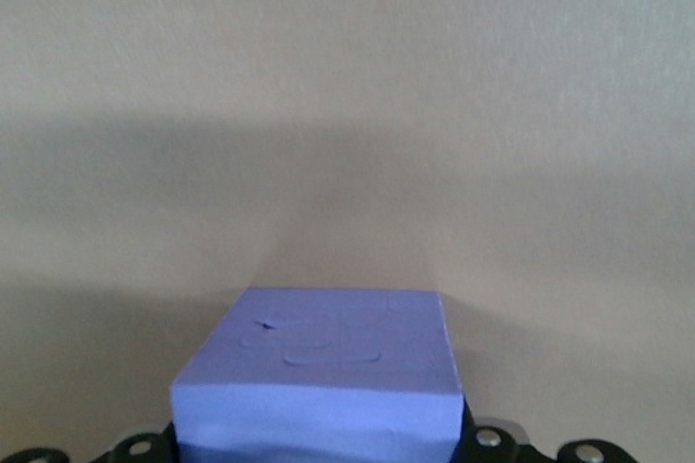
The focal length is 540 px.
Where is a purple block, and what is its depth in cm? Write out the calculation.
Location: (317, 405)
Endpoints: (173, 405), (462, 405)
Apparent size = 462 − 173 = 289 px
True size ≈ 5.6 cm
Depth = focal length × true size ÷ apparent size = 540 × 5.6 ÷ 289 = 10.5 cm
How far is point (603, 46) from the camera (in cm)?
14.8
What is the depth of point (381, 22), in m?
0.150
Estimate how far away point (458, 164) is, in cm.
15.6
